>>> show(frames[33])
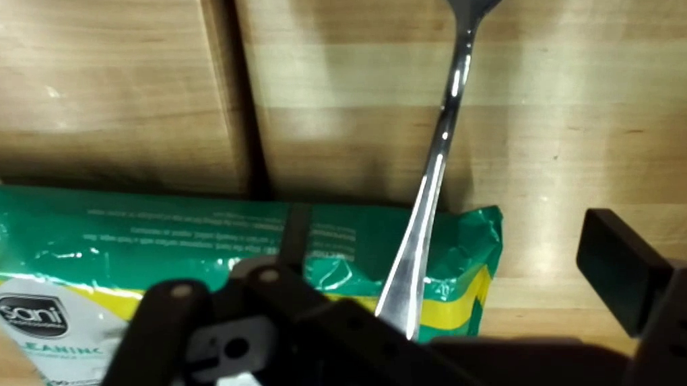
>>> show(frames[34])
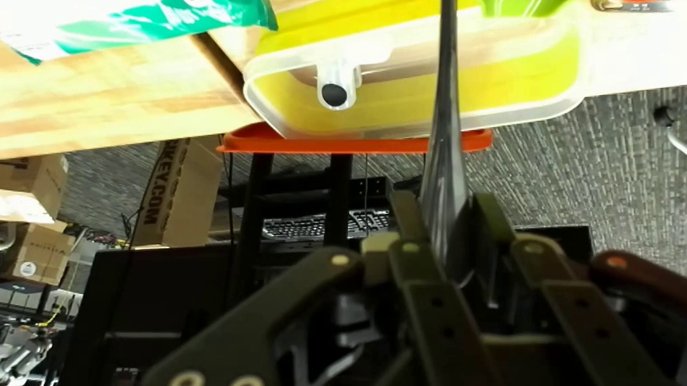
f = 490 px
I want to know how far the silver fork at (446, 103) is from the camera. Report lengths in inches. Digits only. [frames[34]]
6.4
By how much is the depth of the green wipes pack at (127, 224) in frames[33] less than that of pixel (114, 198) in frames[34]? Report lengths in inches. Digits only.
137.0
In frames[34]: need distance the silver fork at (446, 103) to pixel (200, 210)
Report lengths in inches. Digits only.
74.9
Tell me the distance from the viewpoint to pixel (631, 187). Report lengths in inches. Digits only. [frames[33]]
8.4
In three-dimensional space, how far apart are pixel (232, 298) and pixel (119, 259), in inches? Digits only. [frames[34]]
20.8
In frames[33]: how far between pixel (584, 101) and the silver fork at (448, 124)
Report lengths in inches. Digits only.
2.5
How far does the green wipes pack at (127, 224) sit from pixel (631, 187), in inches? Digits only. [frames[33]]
8.3
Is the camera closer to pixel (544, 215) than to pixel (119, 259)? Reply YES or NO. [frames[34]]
NO
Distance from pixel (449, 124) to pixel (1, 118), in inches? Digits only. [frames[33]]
7.0
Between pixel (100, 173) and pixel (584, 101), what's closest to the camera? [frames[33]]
pixel (584, 101)
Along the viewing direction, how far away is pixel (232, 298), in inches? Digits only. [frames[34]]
53.3
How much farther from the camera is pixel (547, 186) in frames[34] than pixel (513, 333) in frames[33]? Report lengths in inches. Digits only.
97.1
